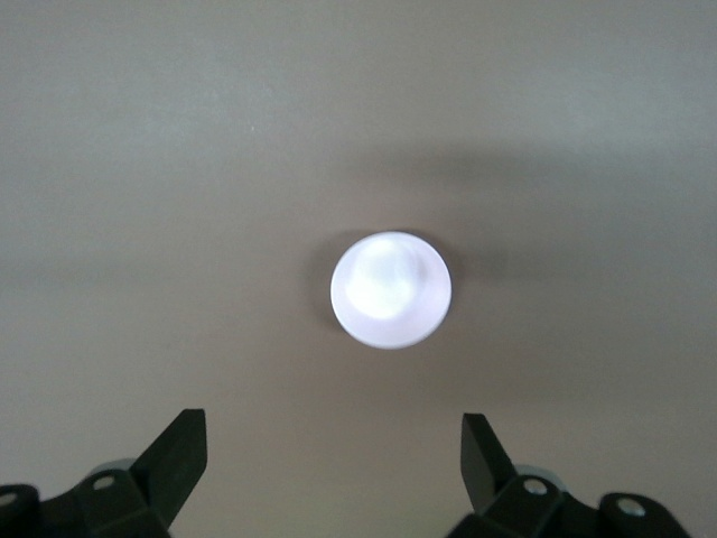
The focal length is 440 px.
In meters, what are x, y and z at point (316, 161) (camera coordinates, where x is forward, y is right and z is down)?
(0.421, -0.044, -0.108)

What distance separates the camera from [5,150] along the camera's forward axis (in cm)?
40.8

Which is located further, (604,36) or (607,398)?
(607,398)

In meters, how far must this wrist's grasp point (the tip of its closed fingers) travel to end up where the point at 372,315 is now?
0.292

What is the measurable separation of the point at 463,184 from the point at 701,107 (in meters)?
0.239

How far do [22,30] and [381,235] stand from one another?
0.367 metres

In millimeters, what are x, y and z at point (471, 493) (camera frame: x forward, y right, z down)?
(137, 35, 70)

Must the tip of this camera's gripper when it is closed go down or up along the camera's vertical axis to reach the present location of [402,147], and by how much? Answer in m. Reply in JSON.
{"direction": "up", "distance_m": 0.184}

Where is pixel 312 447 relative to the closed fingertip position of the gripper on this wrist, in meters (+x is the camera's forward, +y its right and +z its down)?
(0.341, -0.048, 0.141)

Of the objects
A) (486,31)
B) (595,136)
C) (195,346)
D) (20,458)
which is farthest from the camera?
(20,458)

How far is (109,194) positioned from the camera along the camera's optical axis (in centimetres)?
42.1

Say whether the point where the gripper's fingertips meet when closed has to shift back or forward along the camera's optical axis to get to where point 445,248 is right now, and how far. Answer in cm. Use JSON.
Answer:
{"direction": "forward", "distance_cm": 28.4}

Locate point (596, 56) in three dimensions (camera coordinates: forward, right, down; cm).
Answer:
(40.1, 21.9, -20.3)

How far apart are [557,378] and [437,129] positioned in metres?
0.305

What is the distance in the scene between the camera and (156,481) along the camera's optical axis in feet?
0.384

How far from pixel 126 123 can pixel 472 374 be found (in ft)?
1.429

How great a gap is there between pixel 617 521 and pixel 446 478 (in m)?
0.470

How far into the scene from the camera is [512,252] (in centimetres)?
45.0

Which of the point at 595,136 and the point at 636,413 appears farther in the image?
the point at 636,413

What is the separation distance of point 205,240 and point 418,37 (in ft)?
0.920

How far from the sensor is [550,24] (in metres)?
0.393

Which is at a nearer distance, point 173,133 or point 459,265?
point 173,133

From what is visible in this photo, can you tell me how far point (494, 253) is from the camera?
450mm

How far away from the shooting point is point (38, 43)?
0.384 meters

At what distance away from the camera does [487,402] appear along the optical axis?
494mm

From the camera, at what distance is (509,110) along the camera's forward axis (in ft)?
1.352

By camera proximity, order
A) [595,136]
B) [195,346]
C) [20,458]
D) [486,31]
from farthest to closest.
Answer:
[20,458] → [195,346] → [595,136] → [486,31]
